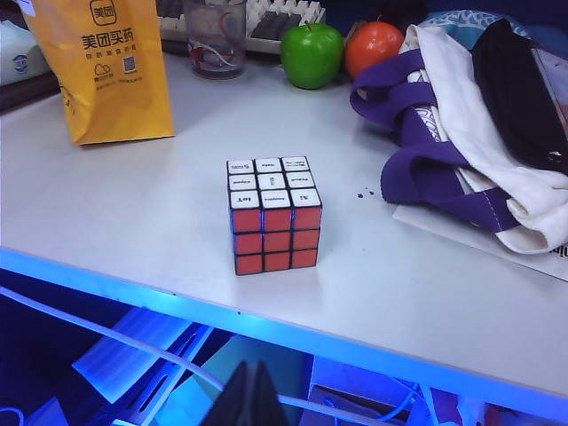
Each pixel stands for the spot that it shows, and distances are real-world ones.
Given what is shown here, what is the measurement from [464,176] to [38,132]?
0.40 metres

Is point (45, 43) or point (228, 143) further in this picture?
point (228, 143)

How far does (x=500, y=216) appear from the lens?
0.29m

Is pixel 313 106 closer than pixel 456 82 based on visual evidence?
No

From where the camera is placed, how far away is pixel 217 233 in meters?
0.31

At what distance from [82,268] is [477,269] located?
0.903ft

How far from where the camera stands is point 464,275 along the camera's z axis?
0.29 m

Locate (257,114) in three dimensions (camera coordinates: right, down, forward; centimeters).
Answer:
(-3.6, -11.2, 46.6)

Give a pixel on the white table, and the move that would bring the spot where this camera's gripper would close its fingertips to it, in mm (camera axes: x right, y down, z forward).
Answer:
(133, 231), offset (-108, -22, 209)

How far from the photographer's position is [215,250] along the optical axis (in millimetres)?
292

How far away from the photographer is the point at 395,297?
26.7 cm

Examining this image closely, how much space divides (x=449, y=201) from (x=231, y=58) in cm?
35.3

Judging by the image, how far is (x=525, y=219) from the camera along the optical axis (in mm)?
283

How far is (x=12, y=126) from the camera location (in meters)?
0.42

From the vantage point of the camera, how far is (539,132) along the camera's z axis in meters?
0.34

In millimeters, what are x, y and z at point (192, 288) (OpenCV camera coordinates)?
(-63, 51, 264)

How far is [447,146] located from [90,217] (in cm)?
28.6

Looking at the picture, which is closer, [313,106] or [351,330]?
[351,330]
